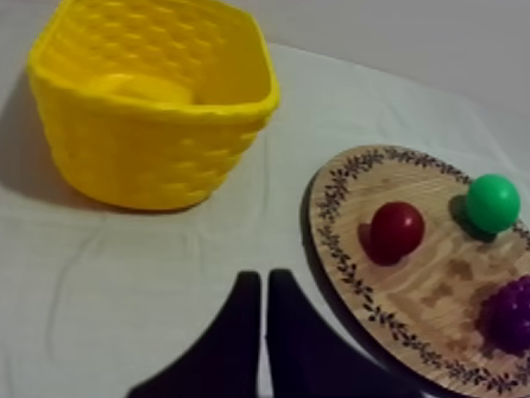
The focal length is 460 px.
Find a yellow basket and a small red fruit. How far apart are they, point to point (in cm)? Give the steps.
Yellow basket: pixel (128, 46), depth ≈ 47.5 cm
Small red fruit: pixel (397, 220), depth ≈ 39.7 cm
Offset across the image ≈ 32.6 cm
Depth offset = 47.5 - 39.7 = 7.8 cm
Total distance = sqrt(offset across the image^2 + depth offset^2) = sqrt(32.6^2 + 7.8^2) = 33.5 cm
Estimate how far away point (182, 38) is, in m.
0.478
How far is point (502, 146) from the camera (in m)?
0.706
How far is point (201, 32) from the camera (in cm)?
47.3
